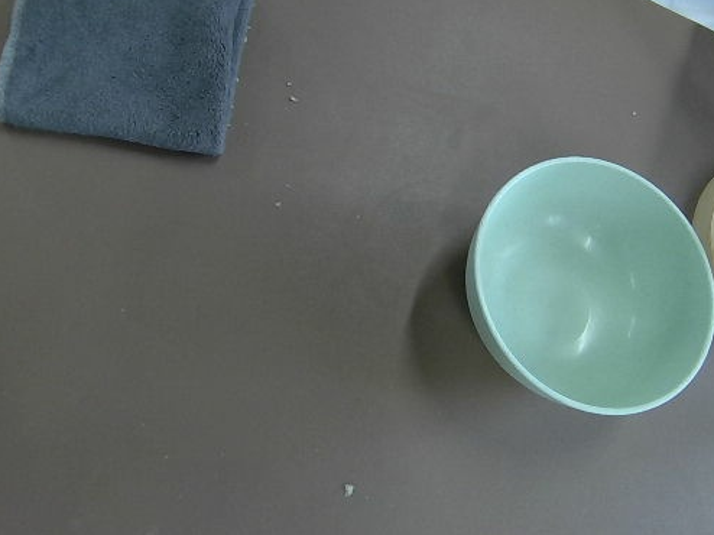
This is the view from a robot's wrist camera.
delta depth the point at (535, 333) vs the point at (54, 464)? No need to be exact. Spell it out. six centimetres
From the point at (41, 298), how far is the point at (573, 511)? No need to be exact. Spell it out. thirty centimetres
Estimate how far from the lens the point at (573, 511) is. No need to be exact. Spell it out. thirty-seven centimetres
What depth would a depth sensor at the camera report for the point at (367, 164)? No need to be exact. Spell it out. thirty-nine centimetres
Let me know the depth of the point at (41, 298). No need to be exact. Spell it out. thirty-four centimetres
